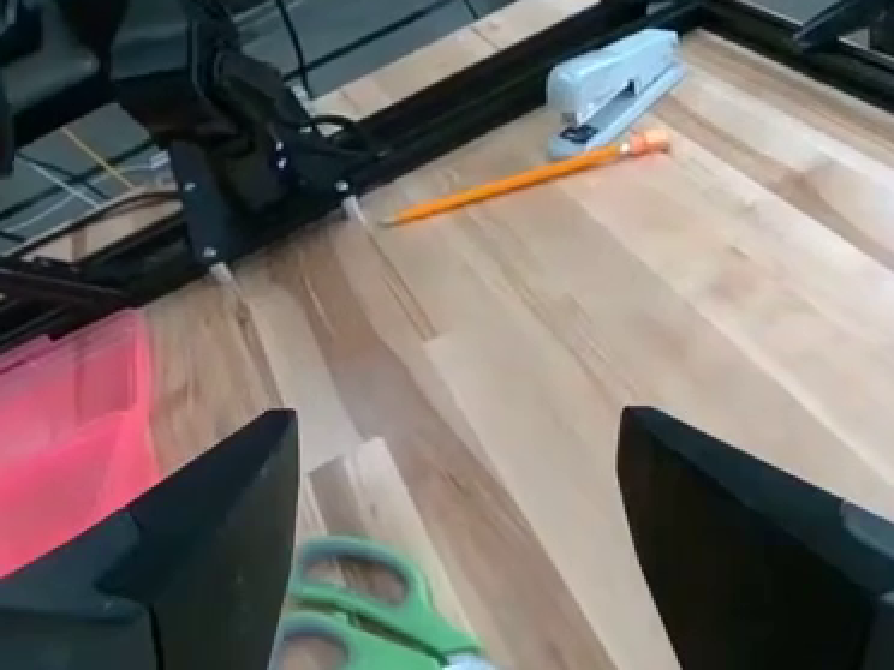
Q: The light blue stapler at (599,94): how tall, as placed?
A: about 5.2 cm
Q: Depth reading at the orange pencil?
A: about 52.1 cm
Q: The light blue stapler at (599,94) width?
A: about 6.0 cm
